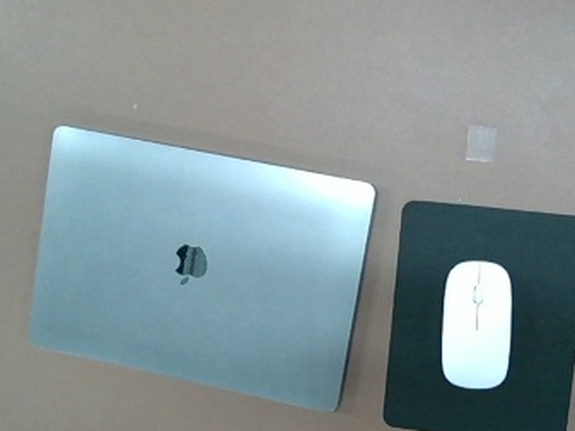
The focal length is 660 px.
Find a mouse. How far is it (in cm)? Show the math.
Location: (476, 326)
Endpoints: (476, 261), (476, 389)
Apparent size = 389 − 261 = 128 px
Real size ≈ 11.4 cm
Depth = focal length × real size ÷ apparent size = 660 × 11.4 ÷ 128 = 58.8 cm
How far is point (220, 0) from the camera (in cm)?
58.5
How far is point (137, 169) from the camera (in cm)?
60.0
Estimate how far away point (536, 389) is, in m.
0.583
